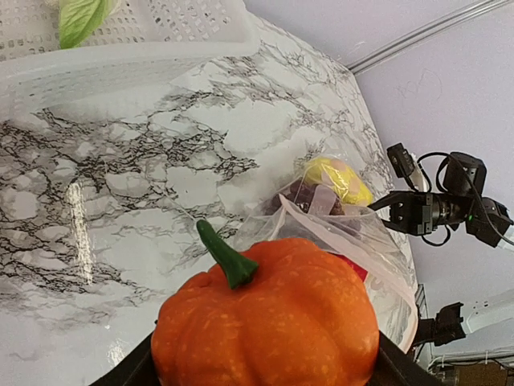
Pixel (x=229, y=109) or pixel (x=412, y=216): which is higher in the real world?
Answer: pixel (x=412, y=216)
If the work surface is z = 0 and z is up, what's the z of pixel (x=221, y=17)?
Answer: 8.9 centimetres
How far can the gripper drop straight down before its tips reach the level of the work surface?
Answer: 14.0 centimetres
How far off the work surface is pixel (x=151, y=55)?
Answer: 10.5 centimetres
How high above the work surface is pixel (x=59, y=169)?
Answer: 0.0 centimetres
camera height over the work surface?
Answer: 21.7 centimetres
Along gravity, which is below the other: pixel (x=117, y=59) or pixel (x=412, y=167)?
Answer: pixel (x=117, y=59)
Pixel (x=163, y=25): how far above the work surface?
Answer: 2.8 centimetres
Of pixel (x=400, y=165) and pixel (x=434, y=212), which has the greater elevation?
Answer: pixel (x=434, y=212)
